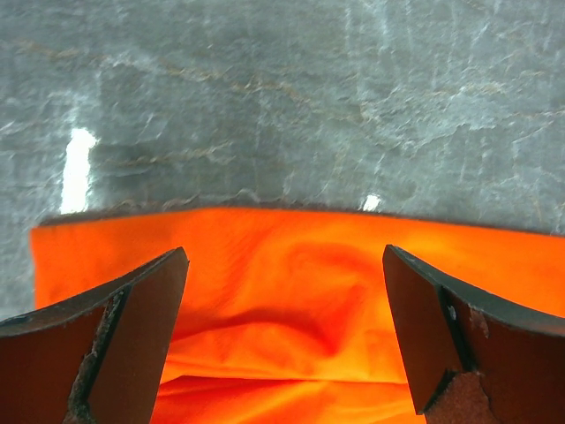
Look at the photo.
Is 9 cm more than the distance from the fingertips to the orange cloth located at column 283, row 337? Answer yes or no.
yes
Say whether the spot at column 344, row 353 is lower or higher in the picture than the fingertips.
lower
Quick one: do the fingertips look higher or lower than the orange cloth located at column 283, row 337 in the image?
higher
